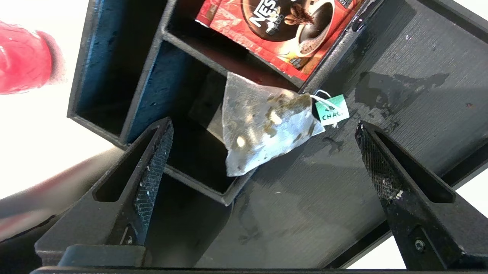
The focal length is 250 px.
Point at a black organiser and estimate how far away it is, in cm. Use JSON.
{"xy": [302, 219], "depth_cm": 23.2}
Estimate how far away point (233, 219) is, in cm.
25.9
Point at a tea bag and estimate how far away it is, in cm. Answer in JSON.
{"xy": [270, 123], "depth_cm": 10.5}
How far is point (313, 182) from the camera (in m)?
0.214
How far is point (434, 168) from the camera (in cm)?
17.7
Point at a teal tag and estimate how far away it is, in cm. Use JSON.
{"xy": [333, 114], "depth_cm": 18.5}
